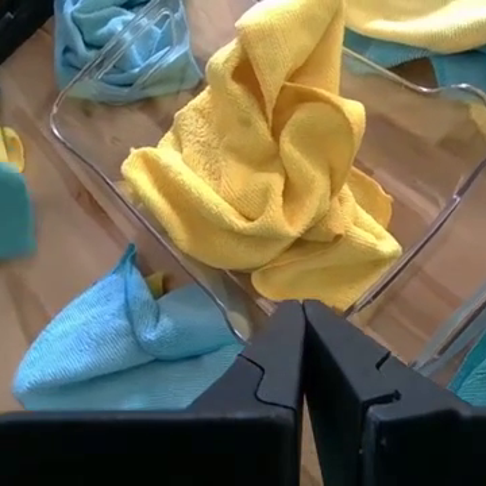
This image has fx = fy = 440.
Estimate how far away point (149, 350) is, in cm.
26.7
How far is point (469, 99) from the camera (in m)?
0.316
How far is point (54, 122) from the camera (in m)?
0.460
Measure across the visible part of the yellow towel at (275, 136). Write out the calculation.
Actual size ~ 15.1 cm
Opposite edges: (208, 81), (385, 225)
Size in pixels = sqrt((385 - 208)**2 + (225 - 81)**2) = 228 px
